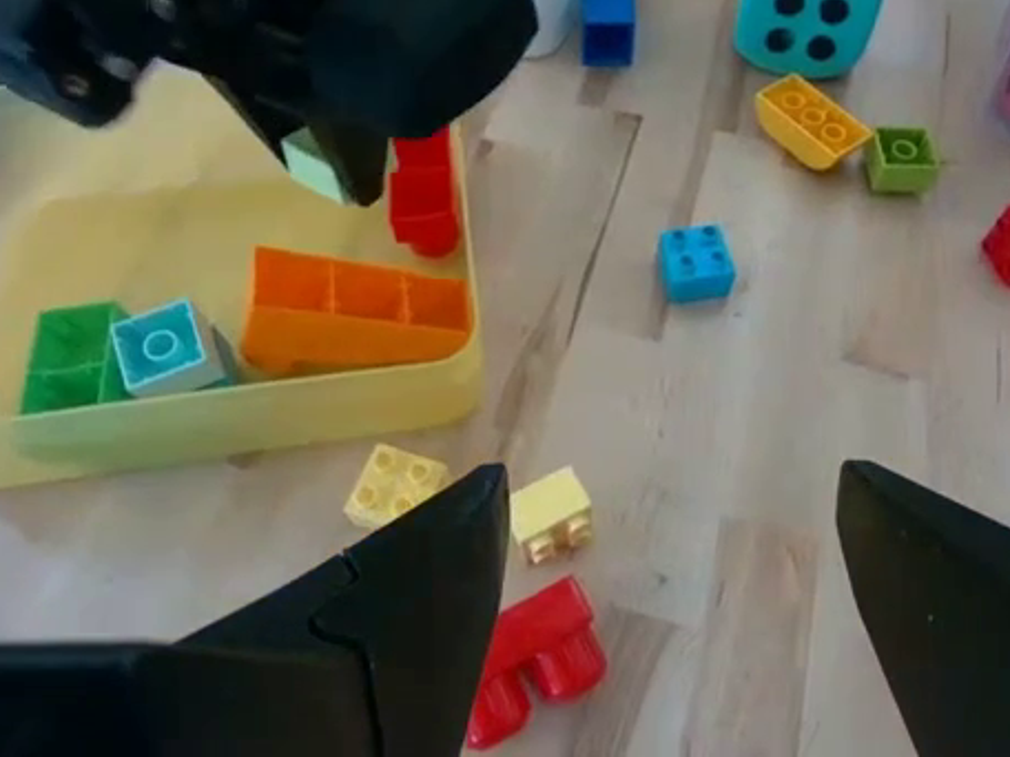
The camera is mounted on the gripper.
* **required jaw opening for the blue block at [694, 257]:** 3.5 cm
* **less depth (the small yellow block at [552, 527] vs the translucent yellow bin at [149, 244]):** The small yellow block
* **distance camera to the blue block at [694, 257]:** 35.8 cm
